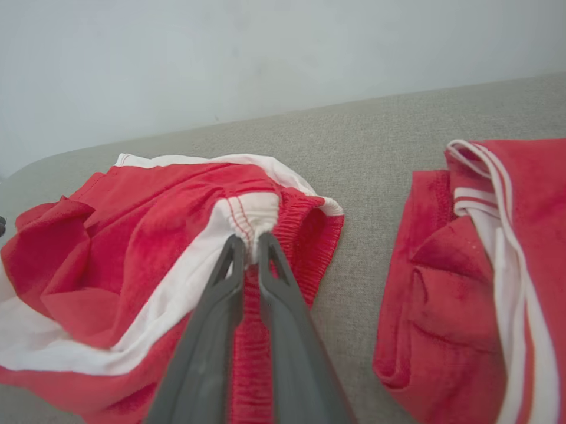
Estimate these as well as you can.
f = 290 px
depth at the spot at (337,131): 262 mm.
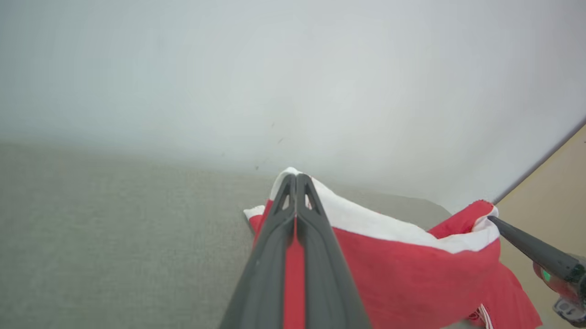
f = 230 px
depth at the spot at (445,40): 481 mm.
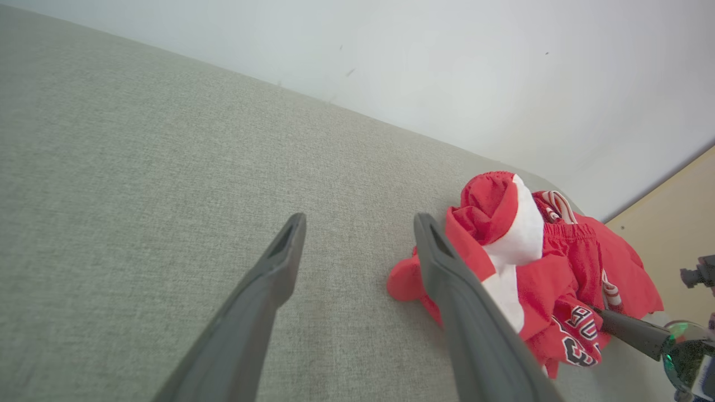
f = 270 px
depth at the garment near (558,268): 196 mm.
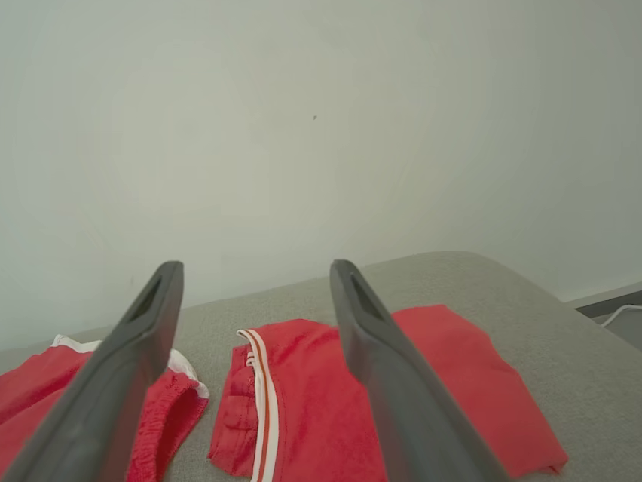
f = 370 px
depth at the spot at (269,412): 273 mm.
